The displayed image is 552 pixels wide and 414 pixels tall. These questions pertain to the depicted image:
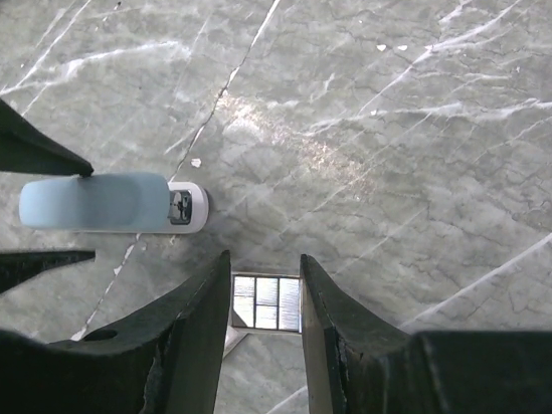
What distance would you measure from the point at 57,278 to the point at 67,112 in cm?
11.3

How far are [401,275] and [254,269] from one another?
78mm

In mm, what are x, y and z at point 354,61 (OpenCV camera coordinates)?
(42, -78, 215)

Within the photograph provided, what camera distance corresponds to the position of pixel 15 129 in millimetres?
149

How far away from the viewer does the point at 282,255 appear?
0.707 ft

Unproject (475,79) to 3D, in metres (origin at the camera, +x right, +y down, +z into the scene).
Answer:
(0.099, -0.063, 0.196)

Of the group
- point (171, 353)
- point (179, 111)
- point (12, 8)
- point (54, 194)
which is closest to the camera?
point (171, 353)

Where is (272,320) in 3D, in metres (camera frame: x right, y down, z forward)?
(-0.002, 0.060, 0.207)

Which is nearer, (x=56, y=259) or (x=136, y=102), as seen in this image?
(x=56, y=259)

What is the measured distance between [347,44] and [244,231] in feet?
0.384

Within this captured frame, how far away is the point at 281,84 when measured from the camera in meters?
0.226

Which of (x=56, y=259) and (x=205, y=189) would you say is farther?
(x=205, y=189)

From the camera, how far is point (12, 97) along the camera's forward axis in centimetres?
28.8

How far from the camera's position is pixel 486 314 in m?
0.183

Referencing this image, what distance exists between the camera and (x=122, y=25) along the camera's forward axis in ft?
0.869

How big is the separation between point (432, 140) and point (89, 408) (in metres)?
0.190

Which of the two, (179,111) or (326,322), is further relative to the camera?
(179,111)

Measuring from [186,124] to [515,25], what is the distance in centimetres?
18.2

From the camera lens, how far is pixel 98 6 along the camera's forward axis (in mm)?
273

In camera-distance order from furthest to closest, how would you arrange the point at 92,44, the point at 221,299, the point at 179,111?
the point at 92,44, the point at 179,111, the point at 221,299

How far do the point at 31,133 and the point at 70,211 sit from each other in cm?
5.4

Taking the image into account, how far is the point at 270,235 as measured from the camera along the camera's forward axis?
0.218 metres

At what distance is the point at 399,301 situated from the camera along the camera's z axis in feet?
0.640
